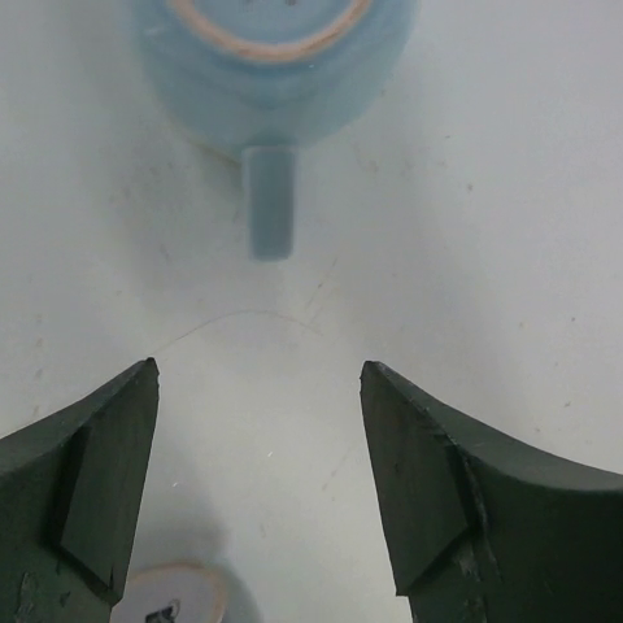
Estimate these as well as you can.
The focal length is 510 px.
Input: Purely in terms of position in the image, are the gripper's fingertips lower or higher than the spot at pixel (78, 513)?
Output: higher
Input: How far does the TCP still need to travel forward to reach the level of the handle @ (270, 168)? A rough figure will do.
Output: 3 cm
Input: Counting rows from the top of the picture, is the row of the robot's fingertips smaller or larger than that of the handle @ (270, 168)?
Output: larger
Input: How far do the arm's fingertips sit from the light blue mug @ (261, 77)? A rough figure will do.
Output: 8 cm
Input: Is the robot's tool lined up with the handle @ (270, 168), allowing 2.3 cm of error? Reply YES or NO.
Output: NO
